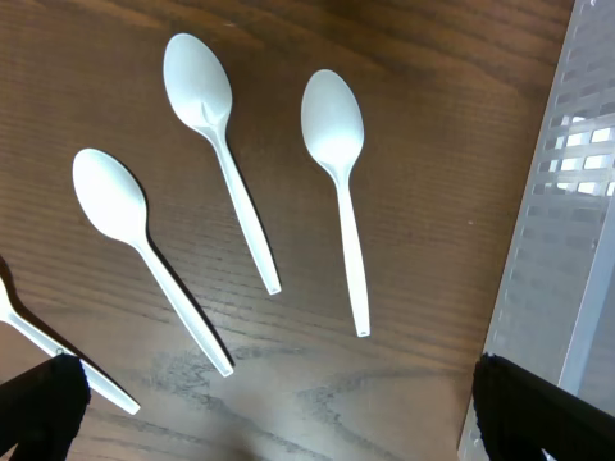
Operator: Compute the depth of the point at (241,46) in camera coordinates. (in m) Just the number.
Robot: 0.249
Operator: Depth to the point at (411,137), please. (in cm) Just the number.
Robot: 26.6
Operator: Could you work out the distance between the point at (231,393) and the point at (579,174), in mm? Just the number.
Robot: 241
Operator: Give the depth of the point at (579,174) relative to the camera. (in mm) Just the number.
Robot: 226
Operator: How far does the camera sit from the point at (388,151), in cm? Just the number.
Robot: 26.6
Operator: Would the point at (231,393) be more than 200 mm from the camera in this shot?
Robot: yes
